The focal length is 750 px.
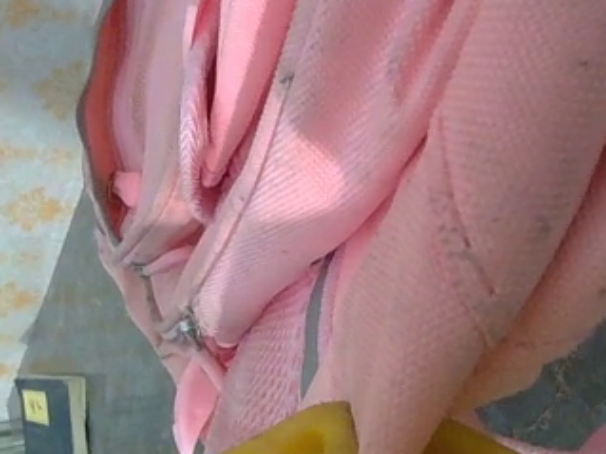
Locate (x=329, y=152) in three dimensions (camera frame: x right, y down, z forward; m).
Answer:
(0.004, -0.011, 0.110)

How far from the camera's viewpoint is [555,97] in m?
0.069

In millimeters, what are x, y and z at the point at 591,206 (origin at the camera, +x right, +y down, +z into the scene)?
(31, -2, 78)

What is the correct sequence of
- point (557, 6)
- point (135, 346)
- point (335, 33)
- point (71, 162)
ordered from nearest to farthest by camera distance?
point (557, 6) → point (335, 33) → point (135, 346) → point (71, 162)

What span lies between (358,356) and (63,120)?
0.572 m

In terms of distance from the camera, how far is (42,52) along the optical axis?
1.818 feet

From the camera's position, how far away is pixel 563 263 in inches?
3.09

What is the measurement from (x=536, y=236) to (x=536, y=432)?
19.9cm

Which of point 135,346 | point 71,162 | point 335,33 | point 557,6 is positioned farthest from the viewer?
point 71,162

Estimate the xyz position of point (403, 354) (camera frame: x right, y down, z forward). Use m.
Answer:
(0.010, 0.013, 0.075)

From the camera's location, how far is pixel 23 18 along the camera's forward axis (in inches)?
20.68

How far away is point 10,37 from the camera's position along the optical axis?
535mm

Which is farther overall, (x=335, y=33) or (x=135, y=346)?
(x=135, y=346)

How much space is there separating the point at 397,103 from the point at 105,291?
0.569m

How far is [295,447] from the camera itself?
0.271 ft

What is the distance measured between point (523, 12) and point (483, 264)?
0.025 m

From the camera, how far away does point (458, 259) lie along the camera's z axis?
0.074m

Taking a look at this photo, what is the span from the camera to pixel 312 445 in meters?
0.083

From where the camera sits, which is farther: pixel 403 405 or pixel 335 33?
pixel 335 33

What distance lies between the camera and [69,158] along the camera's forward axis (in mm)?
650

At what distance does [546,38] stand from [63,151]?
2.021ft
